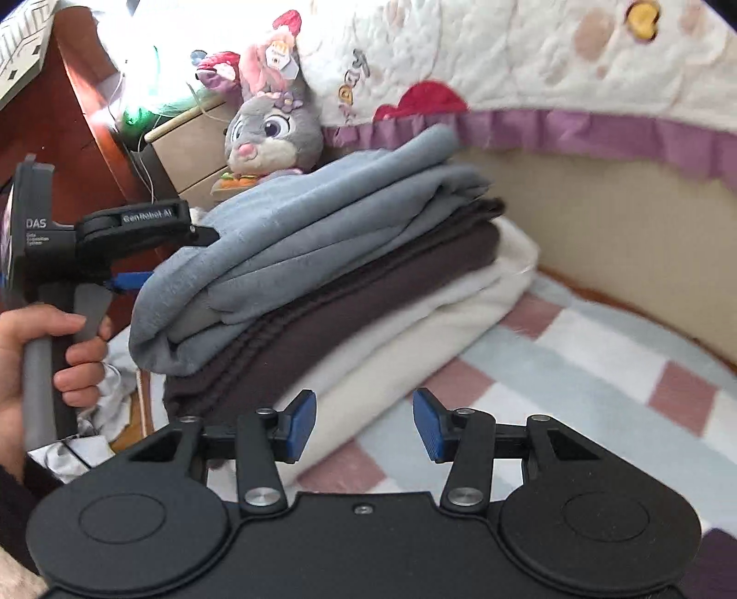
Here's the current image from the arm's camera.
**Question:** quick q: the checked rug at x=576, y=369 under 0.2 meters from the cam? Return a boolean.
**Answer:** False

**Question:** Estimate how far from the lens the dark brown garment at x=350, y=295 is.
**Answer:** 25.9 centimeters.

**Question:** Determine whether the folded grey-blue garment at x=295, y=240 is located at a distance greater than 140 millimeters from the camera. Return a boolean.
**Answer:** True

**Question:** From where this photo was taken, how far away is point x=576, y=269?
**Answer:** 32.7 centimeters.

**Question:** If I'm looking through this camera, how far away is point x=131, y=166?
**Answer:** 60.8 centimeters.

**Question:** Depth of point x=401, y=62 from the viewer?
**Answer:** 36.2 centimeters.

